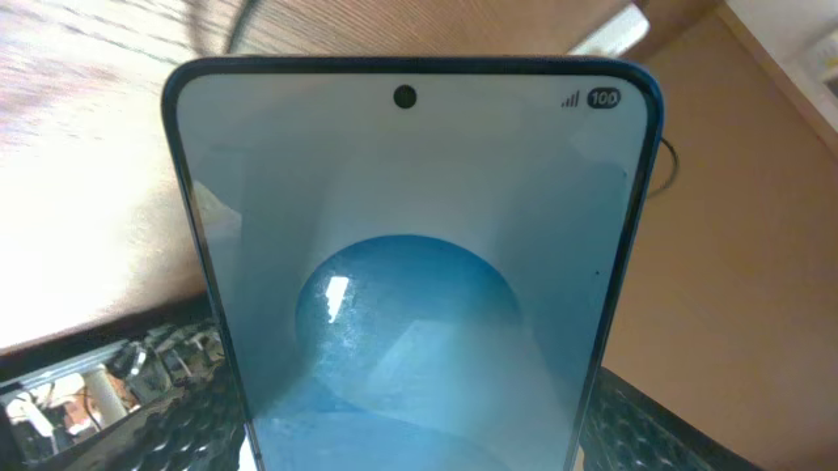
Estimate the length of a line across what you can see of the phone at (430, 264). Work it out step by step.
Physical size ≈ 7.6 cm
Opposite edges: (203, 264), (625, 264)
Size in the image = 625 - 203 = 422 px
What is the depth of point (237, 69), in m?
0.065
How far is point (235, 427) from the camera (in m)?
0.087
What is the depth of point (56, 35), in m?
0.137
